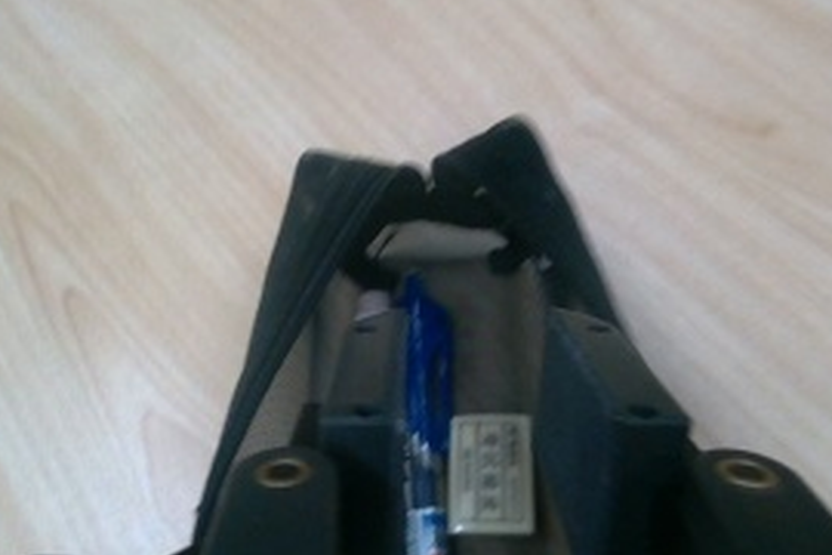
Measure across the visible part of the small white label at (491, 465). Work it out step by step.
Physical span ≈ 3.5 cm
Endpoints: (491, 414), (491, 534)
Span in pixels = 534 - 414 = 120 px
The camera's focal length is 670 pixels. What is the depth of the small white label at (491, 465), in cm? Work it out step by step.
Distance from the camera = focal length * physical span / span in pixels = 670 * 3.5 / 120 = 19.5 cm
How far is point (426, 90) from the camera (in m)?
0.253
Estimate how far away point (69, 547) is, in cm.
20.1
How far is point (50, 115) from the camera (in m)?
0.271
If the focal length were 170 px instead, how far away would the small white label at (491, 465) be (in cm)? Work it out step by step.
Distance from the camera = focal length * physical span / span in pixels = 170 * 3.5 / 120 = 5.0 cm
